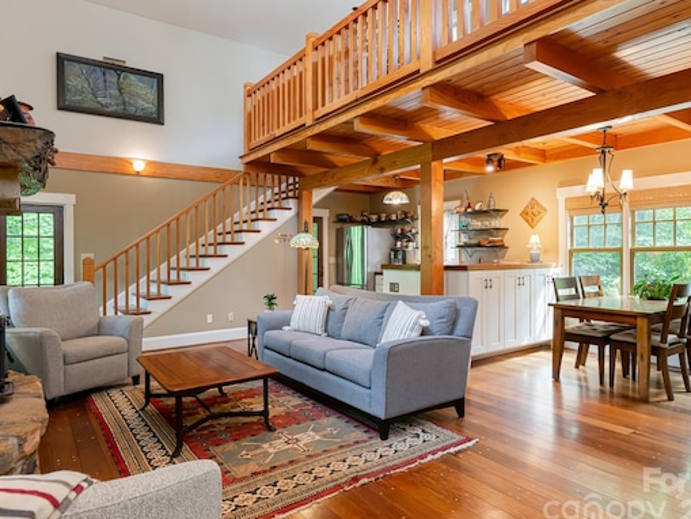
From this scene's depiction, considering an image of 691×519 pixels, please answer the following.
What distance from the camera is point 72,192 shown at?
5.93 m

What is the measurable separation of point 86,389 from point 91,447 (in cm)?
115

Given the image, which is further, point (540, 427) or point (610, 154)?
point (610, 154)

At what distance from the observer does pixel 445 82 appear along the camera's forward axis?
3341mm

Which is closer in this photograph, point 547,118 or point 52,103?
point 547,118

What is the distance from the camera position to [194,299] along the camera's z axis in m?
6.14

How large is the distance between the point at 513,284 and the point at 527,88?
8.19 ft

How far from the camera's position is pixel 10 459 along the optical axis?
6.79 ft

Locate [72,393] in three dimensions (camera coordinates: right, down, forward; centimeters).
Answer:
(-231, 113, 377)

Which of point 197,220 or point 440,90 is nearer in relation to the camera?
point 440,90

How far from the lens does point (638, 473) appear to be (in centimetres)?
248

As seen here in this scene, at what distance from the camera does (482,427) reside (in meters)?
3.18

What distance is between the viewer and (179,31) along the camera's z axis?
6.82 m

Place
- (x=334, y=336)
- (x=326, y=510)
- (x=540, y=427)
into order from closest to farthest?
1. (x=326, y=510)
2. (x=540, y=427)
3. (x=334, y=336)

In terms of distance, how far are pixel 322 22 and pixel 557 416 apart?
626cm

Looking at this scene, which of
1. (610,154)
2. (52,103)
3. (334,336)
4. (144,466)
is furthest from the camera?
(52,103)

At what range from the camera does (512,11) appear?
275 cm

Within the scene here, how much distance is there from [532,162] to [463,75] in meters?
2.82

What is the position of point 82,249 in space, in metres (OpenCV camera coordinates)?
(-3.55, -0.14, 6.01)

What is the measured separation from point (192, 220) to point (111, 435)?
4.13 meters

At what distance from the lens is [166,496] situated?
3.11ft

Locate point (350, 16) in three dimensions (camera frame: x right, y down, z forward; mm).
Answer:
(51, -2274, 4149)

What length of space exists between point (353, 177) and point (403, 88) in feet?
7.10
